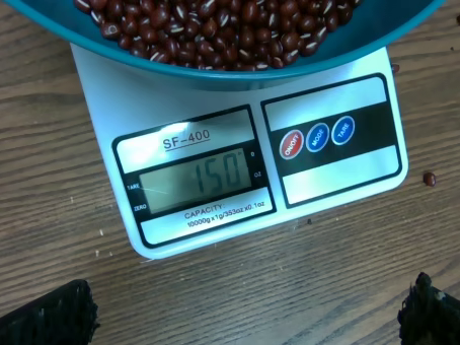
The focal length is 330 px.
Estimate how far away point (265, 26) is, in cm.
13.1
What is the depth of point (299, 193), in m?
0.171
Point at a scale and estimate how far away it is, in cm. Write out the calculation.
Location: (229, 161)
Edge pixels: (102, 156), (391, 75)
Span in the image = √((391 - 102)² + (156 - 75)²) = 300 px
Physical span ≈ 15.1 cm
Depth = focal length · physical span / span in the image = 330 · 15.1 / 300 = 16.6 cm
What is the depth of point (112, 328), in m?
0.172
